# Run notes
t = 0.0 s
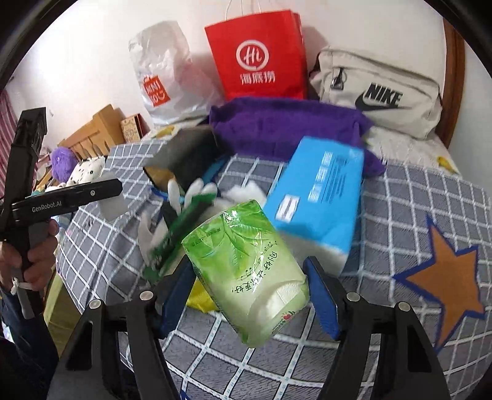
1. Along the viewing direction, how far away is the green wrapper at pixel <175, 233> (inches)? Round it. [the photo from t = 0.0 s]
Its depth is about 8 in.
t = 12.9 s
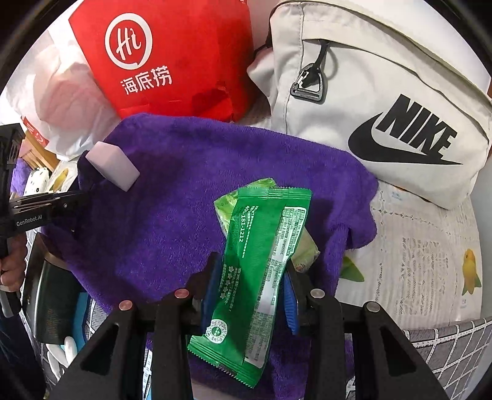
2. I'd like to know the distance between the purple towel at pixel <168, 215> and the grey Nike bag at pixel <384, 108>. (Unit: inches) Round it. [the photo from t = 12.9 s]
That's roughly 9 in.
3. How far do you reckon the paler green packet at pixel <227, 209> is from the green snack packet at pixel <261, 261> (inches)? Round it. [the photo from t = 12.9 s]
About 2 in, straight-line.
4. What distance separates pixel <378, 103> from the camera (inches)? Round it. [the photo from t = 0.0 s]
Approximately 12 in.
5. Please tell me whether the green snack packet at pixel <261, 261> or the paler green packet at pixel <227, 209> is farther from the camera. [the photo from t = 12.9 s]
Probably the paler green packet.
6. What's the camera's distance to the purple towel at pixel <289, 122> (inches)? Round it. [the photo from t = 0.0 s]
The depth is 15 in.
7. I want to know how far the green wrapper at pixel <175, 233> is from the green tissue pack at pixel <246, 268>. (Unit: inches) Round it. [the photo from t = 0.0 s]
Estimated: 5 in.
